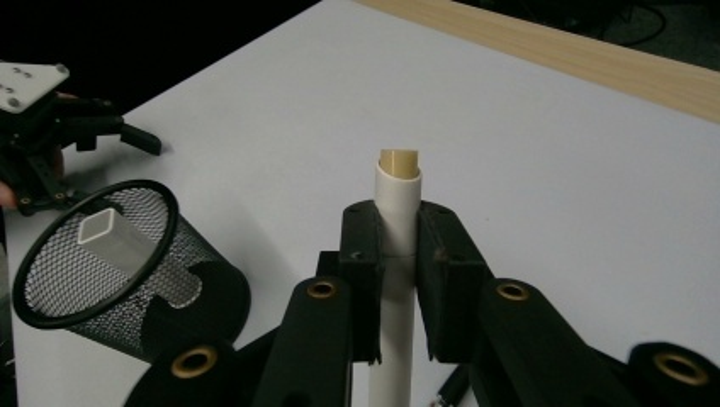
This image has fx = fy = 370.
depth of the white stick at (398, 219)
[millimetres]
Roughly 93 millimetres.
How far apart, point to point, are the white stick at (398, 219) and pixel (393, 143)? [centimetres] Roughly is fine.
About 25 centimetres apart.
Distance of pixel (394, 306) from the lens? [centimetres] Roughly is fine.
About 10 centimetres from the camera.
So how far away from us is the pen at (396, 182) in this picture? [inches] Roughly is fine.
That's 4 inches.
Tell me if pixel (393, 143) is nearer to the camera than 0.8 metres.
yes
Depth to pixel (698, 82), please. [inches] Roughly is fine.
I'd say 13 inches.
